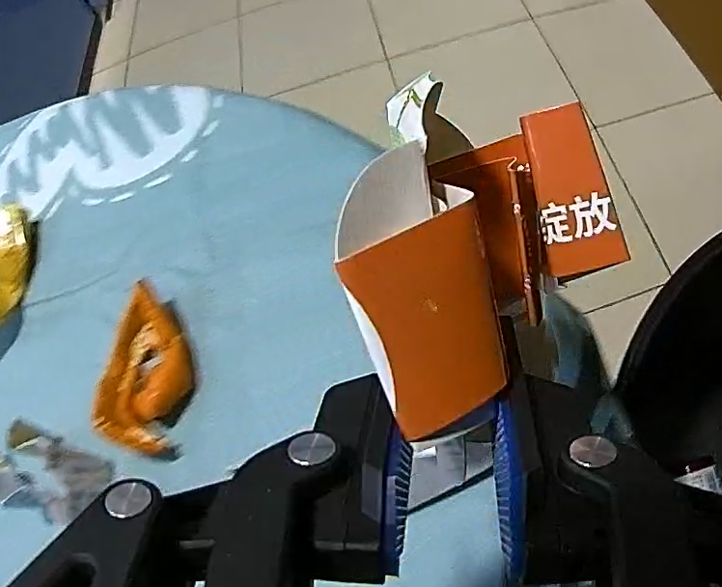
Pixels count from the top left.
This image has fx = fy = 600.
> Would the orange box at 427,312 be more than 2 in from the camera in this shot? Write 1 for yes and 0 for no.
1
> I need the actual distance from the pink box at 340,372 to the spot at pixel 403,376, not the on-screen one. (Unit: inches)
no pink box in this image
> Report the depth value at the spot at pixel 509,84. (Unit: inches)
38.6 in
